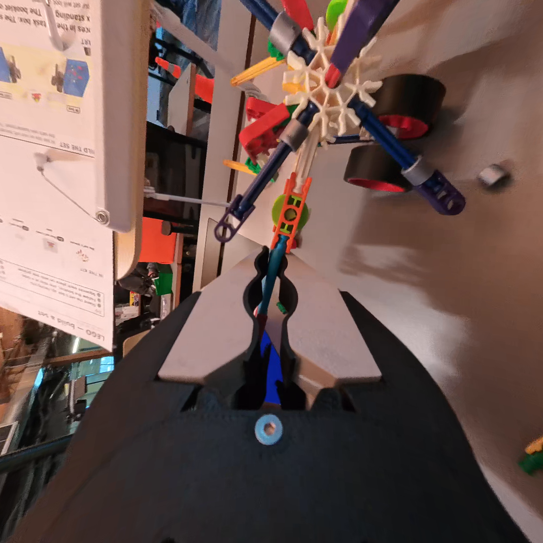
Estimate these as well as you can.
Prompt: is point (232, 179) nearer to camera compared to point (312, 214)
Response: no

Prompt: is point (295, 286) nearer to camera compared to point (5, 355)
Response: yes

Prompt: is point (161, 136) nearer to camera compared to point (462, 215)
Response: no

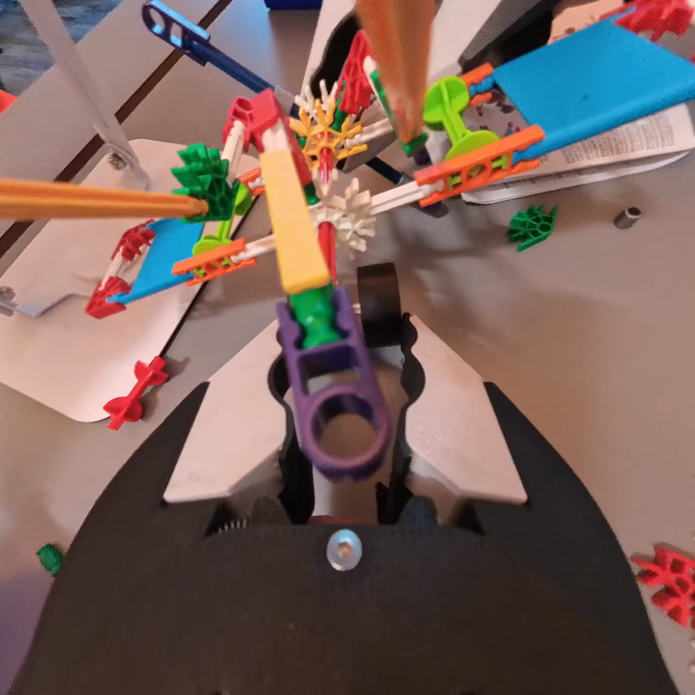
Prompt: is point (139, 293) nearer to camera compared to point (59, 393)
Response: yes

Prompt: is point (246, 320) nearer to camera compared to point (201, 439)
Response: no

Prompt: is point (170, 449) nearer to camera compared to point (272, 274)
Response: yes

